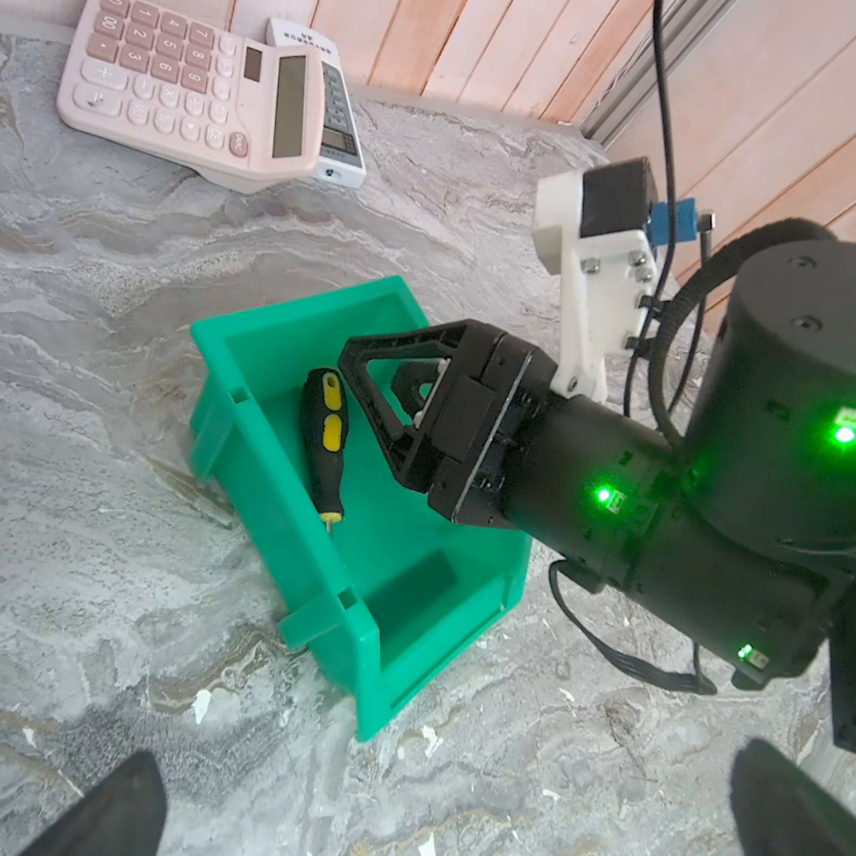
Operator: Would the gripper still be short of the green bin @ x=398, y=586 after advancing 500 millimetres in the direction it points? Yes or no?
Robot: no
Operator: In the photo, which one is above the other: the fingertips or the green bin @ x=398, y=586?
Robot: the green bin @ x=398, y=586
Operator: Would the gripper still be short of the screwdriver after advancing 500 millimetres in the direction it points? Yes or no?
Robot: no
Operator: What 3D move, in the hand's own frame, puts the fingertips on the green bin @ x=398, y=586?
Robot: left 30 millimetres; down 125 millimetres; forward 191 millimetres
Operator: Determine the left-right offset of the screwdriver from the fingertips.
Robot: left 67 millimetres
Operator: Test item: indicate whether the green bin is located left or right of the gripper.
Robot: left
